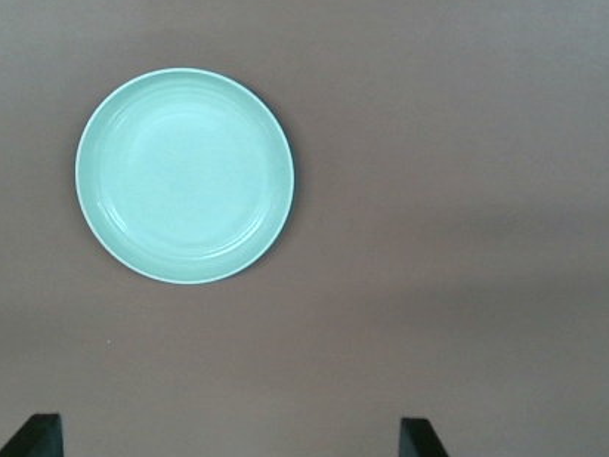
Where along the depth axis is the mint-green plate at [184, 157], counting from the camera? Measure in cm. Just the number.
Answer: 53.7
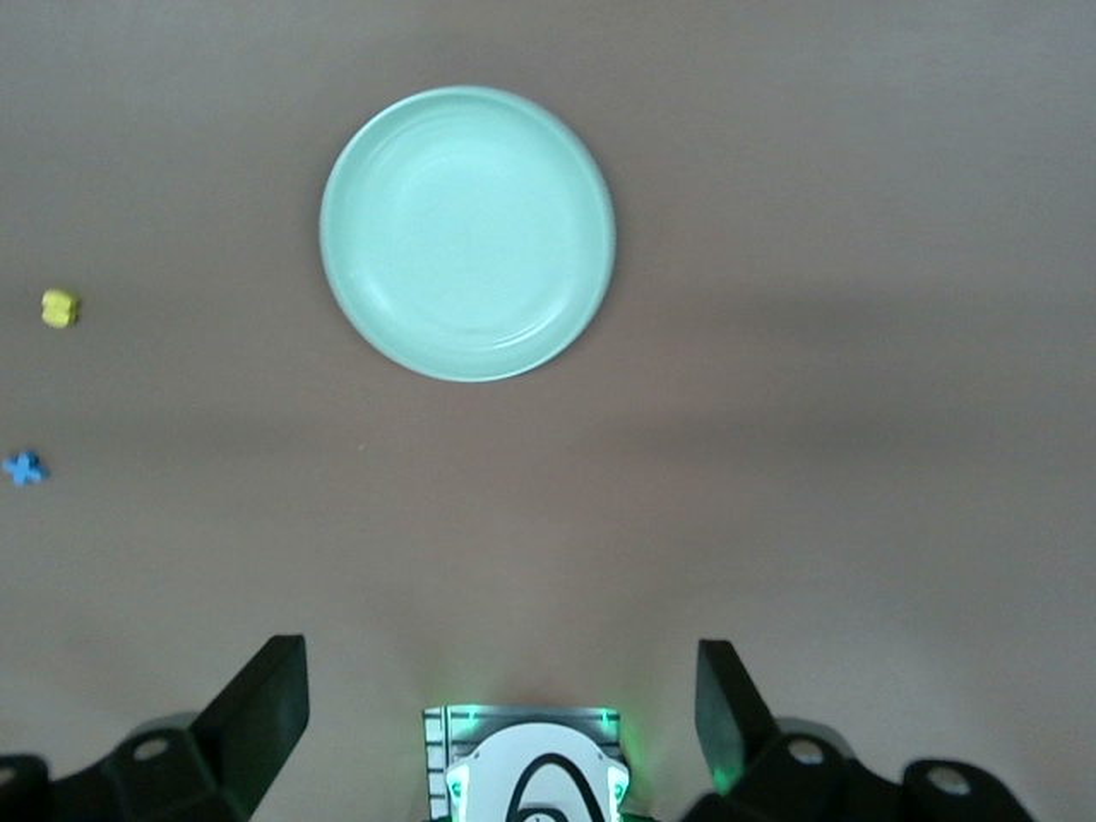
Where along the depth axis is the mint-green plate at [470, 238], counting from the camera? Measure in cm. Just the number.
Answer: 47.4
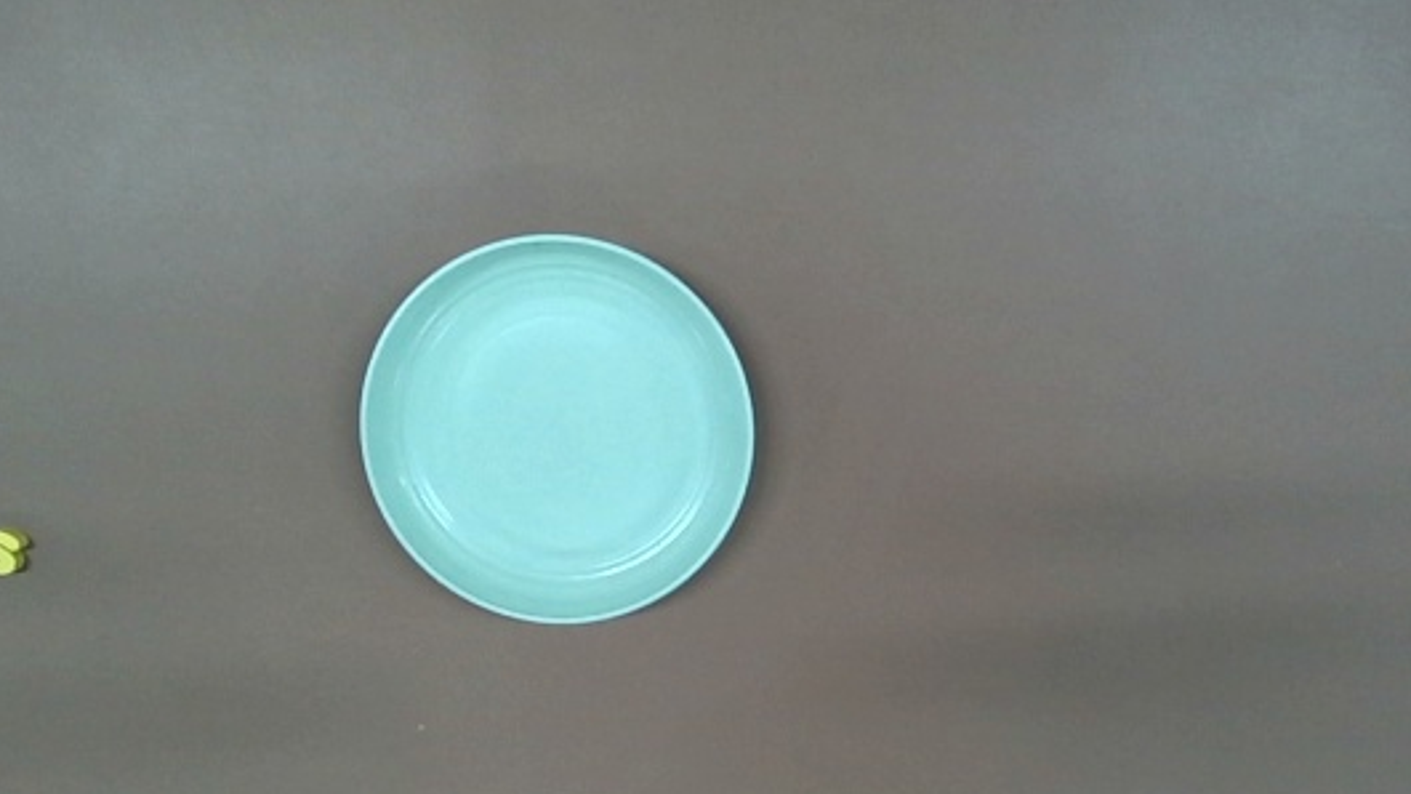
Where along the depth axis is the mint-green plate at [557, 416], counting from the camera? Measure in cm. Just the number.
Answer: 54.0
